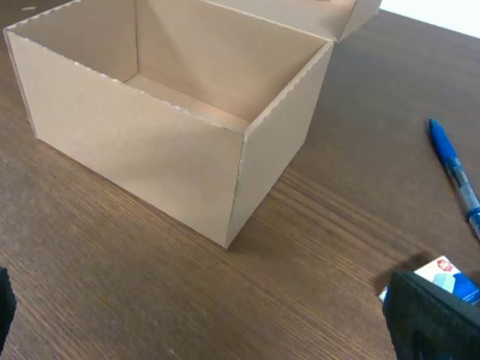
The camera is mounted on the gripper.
The distance separating the box seen at <171, 67> from the fingertips is 31.3 cm.
The approach-axis offset between the TCP and the blue pen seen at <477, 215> is 16.8 cm.
The blue pen lies to the gripper's right.
